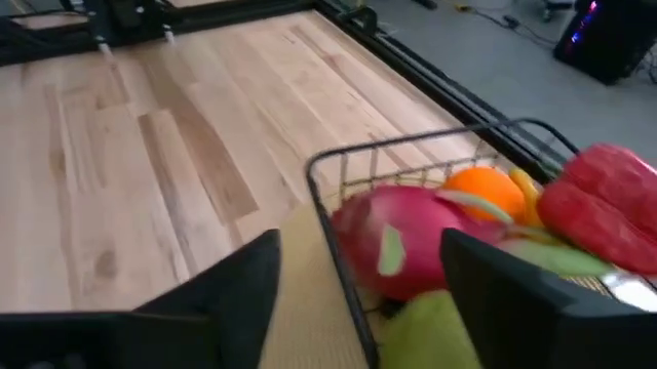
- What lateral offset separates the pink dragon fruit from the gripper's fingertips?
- 3.1 centimetres right
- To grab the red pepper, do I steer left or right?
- right
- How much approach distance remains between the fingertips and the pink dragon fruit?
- 9.5 centimetres
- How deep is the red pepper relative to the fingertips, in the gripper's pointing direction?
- 9.2 centimetres
